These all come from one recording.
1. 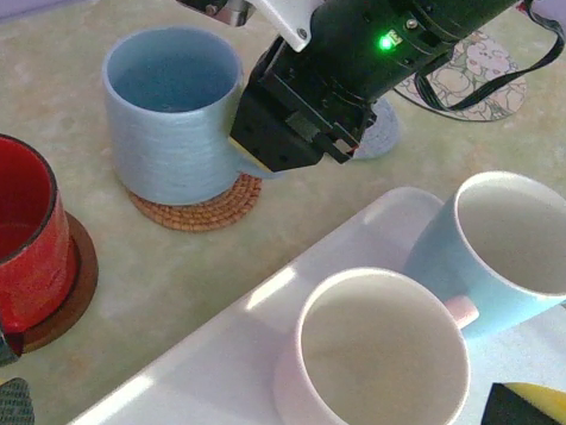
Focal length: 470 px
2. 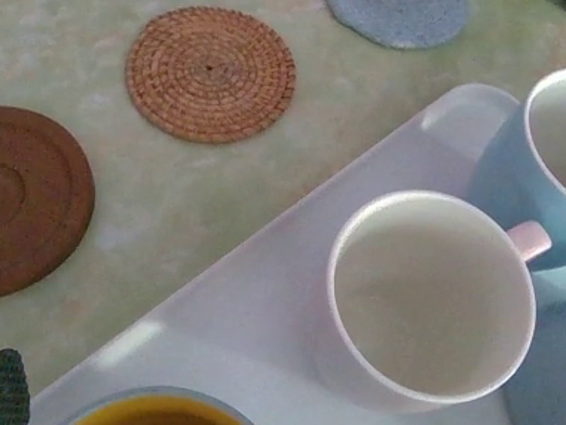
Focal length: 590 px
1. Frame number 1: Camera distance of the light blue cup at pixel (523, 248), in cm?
30.4
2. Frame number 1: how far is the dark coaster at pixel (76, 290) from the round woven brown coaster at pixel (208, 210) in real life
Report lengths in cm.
11.1
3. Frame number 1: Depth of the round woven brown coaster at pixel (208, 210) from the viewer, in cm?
35.0
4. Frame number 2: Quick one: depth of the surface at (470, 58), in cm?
40.7
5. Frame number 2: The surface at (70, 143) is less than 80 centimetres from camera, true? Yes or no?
Yes
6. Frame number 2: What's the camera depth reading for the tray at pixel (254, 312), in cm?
31.0
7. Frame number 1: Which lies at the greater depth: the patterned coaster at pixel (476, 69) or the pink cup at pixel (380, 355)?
patterned coaster
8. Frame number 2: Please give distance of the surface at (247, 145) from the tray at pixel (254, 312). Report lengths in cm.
10.3
